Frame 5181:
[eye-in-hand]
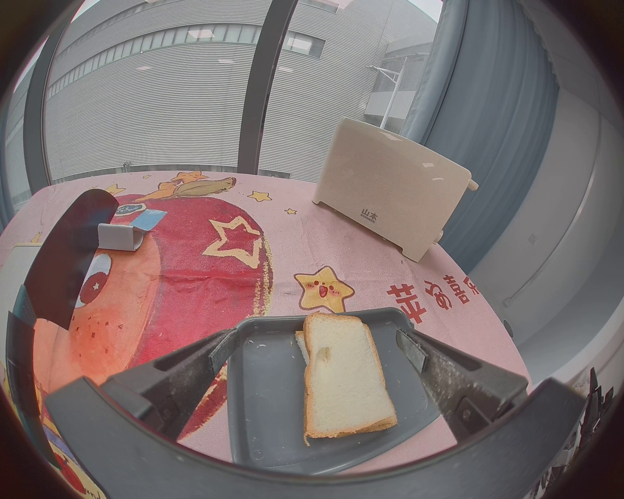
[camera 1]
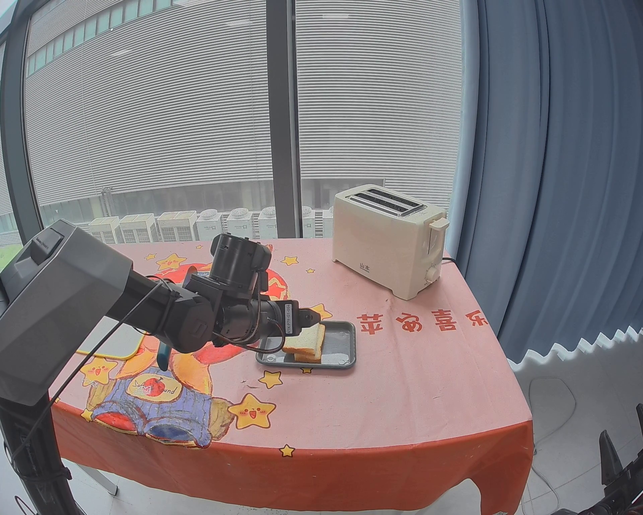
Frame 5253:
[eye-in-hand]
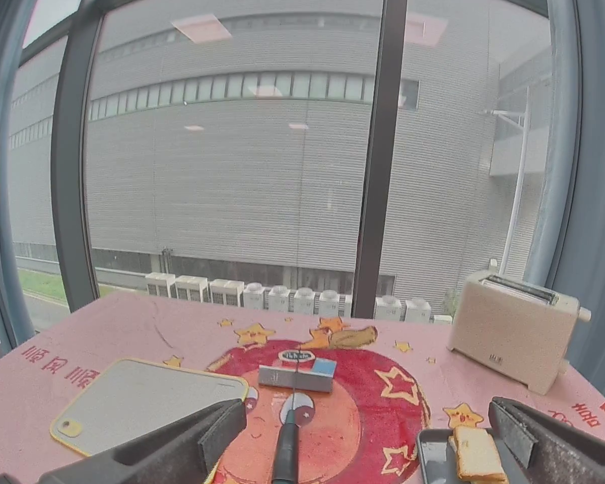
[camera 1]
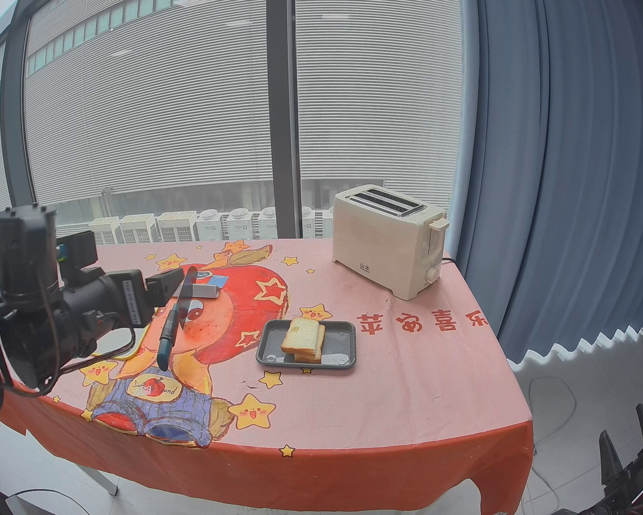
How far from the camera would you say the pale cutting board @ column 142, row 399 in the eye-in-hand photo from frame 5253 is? 330 millimeters
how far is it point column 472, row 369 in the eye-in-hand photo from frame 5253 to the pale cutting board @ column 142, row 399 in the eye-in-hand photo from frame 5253 564 millimeters
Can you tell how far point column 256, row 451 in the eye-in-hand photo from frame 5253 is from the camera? 262 millimeters
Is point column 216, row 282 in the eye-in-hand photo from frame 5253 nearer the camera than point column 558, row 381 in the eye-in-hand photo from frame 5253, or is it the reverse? Point column 558, row 381 in the eye-in-hand photo from frame 5253
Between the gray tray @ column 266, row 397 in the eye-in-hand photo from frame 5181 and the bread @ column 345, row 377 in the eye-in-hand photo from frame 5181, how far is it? 52 millimeters
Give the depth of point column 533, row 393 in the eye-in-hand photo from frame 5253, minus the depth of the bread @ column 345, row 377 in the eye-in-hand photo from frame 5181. 204 millimeters
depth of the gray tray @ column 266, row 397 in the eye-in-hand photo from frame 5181 83 millimeters
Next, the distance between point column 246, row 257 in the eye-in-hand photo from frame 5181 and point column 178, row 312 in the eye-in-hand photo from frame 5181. 85 millimeters
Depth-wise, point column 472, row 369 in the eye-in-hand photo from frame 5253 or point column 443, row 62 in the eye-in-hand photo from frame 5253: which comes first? Point column 472, row 369 in the eye-in-hand photo from frame 5253
